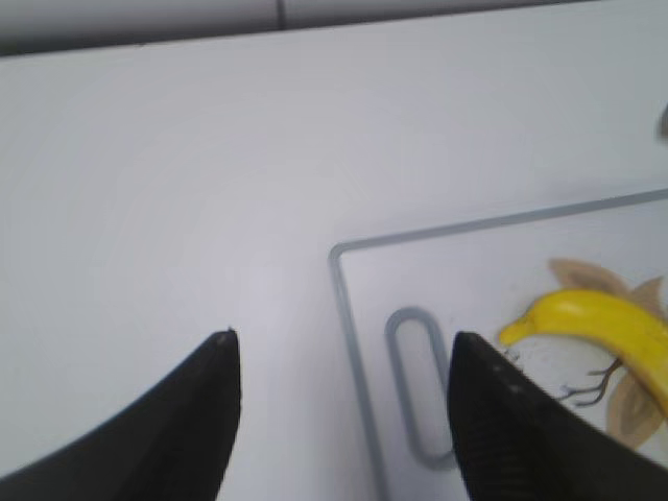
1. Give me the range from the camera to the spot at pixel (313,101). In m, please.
It's 0.398 meters away.
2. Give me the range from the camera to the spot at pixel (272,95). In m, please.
It's 0.398 meters away.
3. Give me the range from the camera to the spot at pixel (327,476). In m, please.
It's 0.345 meters away.
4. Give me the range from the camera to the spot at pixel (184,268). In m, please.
It's 0.369 meters away.
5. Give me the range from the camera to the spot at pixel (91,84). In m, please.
It's 0.397 meters away.
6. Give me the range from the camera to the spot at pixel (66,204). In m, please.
It's 0.377 meters away.
